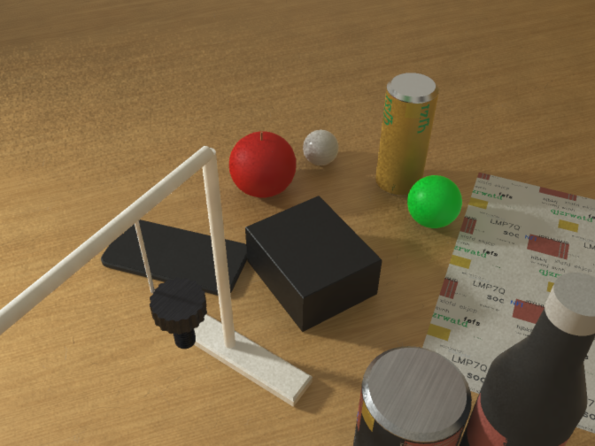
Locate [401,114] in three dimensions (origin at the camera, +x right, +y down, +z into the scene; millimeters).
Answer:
(106, -111, 670)

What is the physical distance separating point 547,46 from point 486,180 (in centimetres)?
34.1

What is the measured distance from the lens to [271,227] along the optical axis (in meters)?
0.639

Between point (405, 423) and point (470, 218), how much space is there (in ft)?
1.140

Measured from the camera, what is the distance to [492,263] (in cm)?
67.8

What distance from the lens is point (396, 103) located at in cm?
66.6

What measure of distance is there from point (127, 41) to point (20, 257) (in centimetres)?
46.2

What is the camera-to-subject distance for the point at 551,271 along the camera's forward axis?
0.671 m

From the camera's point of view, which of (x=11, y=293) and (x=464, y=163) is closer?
(x=11, y=293)

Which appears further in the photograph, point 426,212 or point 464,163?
point 464,163

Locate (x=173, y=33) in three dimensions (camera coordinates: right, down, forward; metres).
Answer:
(-0.198, -0.303, 1.023)

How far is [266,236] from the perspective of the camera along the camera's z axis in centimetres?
63.0

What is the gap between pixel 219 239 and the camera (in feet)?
1.591

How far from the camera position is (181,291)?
443 millimetres

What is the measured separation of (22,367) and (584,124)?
0.723 meters

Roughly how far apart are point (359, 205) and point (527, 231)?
0.596 feet

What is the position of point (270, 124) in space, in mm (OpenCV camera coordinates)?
(-36, -130, 849)

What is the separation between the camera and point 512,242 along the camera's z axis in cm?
70.0

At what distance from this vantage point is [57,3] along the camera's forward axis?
1.100m

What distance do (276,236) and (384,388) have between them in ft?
0.734
